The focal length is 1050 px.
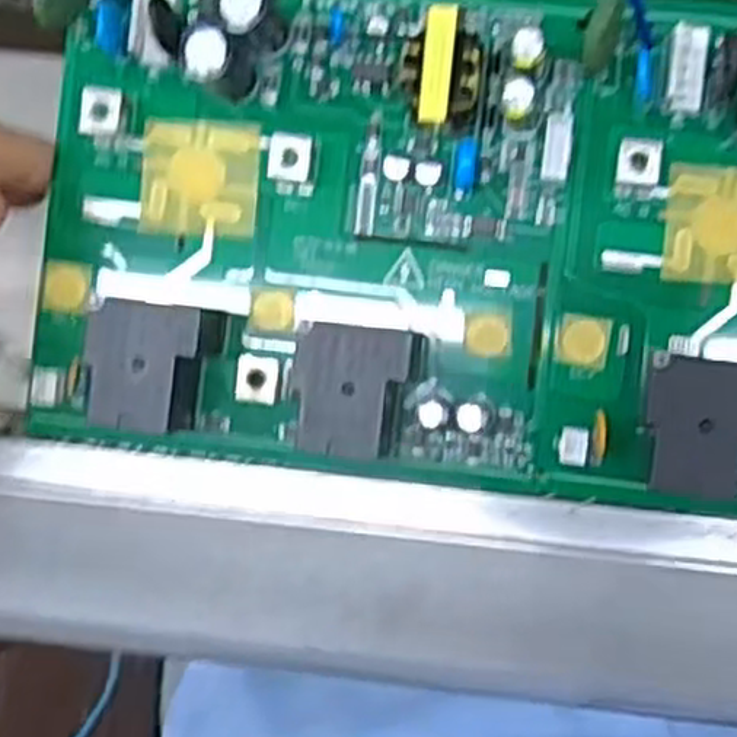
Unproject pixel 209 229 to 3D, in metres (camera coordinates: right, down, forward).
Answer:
(-0.039, -0.035, 0.266)

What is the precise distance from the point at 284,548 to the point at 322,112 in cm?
10.7

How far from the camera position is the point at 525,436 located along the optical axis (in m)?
0.254

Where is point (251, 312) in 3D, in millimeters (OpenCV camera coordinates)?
(-29, -14, 264)

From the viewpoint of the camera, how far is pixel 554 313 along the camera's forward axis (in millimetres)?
253

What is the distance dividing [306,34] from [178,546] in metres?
0.129

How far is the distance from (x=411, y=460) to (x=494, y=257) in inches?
2.13

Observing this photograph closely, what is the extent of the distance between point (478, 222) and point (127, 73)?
3.80 inches

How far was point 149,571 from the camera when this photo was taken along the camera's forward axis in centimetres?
25.9

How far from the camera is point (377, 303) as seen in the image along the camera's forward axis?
0.258 metres

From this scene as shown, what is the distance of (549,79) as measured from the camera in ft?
0.826

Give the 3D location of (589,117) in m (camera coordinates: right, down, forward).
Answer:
(0.054, -0.061, 0.252)

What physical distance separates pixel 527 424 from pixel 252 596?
7.8 cm

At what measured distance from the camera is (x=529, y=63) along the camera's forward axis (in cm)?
23.8

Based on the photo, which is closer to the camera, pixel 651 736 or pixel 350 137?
pixel 350 137

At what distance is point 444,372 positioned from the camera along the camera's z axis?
10.10 inches

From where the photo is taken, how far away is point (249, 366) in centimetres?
25.5

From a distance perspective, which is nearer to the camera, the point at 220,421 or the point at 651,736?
the point at 220,421

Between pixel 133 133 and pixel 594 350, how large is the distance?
0.421 feet

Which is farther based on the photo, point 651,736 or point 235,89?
point 651,736

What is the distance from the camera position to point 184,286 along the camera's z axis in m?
0.263
